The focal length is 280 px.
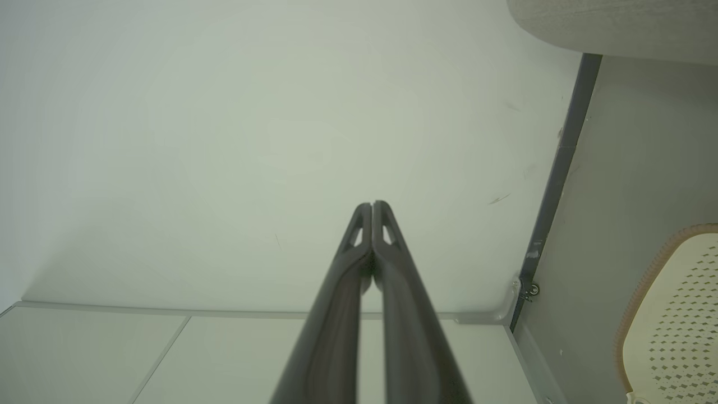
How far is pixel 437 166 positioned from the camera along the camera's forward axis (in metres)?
0.772

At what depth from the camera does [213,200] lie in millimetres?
845

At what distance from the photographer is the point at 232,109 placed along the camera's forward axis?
0.709m

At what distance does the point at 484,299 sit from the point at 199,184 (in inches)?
41.11

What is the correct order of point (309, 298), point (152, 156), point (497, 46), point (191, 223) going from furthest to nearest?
point (309, 298), point (191, 223), point (152, 156), point (497, 46)

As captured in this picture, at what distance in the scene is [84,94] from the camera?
2.284ft

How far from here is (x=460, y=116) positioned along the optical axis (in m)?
0.702

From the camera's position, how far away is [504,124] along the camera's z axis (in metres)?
0.708

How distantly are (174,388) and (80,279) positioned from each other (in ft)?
2.066

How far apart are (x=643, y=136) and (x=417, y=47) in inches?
19.44

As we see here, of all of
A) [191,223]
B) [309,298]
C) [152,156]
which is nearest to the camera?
[152,156]

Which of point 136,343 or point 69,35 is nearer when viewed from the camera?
point 69,35

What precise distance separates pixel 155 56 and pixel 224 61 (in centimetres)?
16.8

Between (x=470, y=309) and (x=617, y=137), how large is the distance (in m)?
0.736

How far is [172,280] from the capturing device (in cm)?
102.0

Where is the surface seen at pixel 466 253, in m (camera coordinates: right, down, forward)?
(0.362, 0.177, 0.919)

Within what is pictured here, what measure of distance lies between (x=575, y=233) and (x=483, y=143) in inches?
13.63

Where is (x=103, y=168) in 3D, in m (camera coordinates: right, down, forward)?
(-0.753, -0.092, 0.801)

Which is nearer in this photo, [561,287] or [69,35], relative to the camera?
[69,35]

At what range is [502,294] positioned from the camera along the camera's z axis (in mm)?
1006

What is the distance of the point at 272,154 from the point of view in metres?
0.767

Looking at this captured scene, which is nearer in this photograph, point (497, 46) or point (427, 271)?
point (497, 46)

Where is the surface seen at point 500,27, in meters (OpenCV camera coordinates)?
(0.314, -0.381, 0.602)
